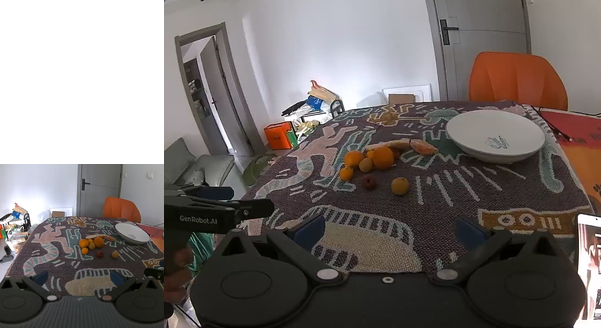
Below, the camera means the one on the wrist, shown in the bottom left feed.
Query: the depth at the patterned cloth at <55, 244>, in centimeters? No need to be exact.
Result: I'd estimate 37 centimeters.
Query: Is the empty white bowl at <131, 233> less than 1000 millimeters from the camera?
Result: Yes.
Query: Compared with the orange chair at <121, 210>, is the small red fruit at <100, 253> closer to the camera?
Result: Yes.
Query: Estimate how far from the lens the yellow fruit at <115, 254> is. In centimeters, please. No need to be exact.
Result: Maybe 32 centimeters.
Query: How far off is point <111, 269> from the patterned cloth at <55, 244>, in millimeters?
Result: Estimated: 235 millimeters.
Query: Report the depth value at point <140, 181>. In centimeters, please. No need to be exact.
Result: The depth is 97 centimeters.
